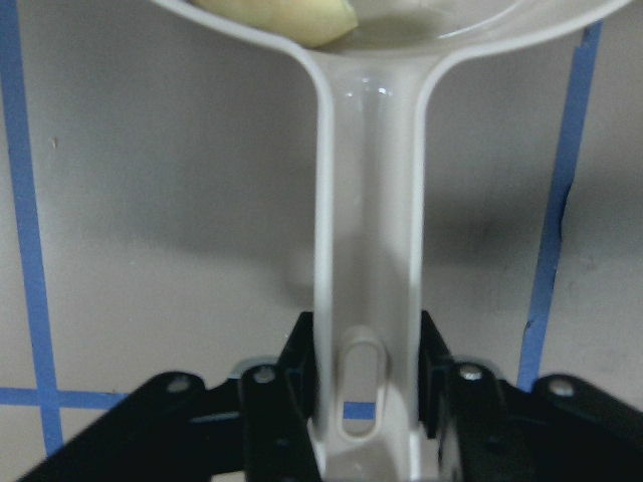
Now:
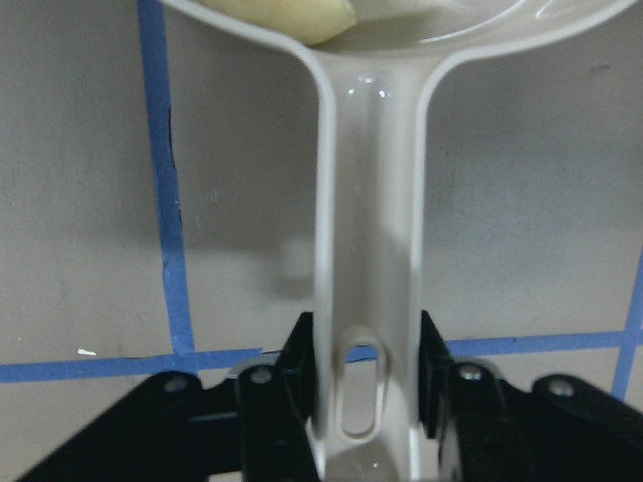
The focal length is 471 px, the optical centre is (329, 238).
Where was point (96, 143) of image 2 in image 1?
[497, 209]
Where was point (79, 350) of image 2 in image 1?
hidden
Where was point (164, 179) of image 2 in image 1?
[548, 245]
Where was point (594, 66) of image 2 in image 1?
out of view
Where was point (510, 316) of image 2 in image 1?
out of view
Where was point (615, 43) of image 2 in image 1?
out of view
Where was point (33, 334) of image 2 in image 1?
hidden
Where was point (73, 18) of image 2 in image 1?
[505, 99]
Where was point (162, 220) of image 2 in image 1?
[537, 282]
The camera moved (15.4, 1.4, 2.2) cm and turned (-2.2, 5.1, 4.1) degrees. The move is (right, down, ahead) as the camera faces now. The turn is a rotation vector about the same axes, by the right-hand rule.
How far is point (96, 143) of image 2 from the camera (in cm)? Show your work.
In image 1: (497, 209)
Lens distortion: small
With the camera's turn undone = (497, 209) rotated by (2.2, -5.1, -4.1) degrees = (449, 182)
Disparity in x = 449 - 96 = 353 px
Pixels from centre = 449 - 329 = 120 px
Depth = (focal length * move right - pixels from centre * move ahead) / disparity = (471 * 15.4 - 120 * 2.2) / 353 = (7253.4 - 264) / 353 = 6989.4 / 353 = 19.8 cm
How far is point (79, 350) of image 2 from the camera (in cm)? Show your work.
In image 1: hidden, so can't triangulate
Depth ≈ 22.1 cm
